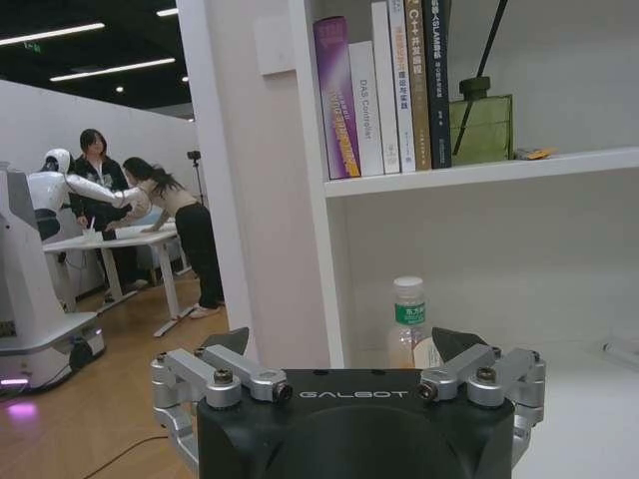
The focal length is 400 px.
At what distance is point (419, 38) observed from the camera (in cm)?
48.1

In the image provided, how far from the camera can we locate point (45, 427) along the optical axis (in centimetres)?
196.6

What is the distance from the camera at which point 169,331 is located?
3.017 m

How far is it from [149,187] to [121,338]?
1186 mm

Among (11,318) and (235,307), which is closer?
(235,307)

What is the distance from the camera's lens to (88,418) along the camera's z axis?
200.4 cm

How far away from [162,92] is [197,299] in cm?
382.9

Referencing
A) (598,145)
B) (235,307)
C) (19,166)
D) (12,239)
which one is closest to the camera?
(598,145)

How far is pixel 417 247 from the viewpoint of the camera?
72.5 centimetres

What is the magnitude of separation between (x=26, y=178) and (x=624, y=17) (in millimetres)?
2749

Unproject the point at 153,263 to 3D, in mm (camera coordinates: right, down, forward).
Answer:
(-1861, 217, 4323)

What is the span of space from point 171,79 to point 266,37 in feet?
19.735

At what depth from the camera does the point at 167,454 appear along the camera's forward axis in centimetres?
166.0

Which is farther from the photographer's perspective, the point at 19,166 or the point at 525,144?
the point at 19,166

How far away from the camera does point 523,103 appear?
0.649m

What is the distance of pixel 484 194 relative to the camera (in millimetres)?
688

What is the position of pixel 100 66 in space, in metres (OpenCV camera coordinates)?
(-3.245, -2.609, 5.701)

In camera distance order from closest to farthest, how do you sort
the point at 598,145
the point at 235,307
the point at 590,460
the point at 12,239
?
1. the point at 590,460
2. the point at 598,145
3. the point at 235,307
4. the point at 12,239

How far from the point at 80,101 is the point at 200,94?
4.251 metres

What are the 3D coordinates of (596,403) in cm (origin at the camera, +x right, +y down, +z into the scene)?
(39.0, 22.6, 55.3)

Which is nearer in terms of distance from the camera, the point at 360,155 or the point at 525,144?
the point at 360,155

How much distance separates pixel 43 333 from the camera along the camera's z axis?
7.593 ft

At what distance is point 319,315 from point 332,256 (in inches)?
12.14
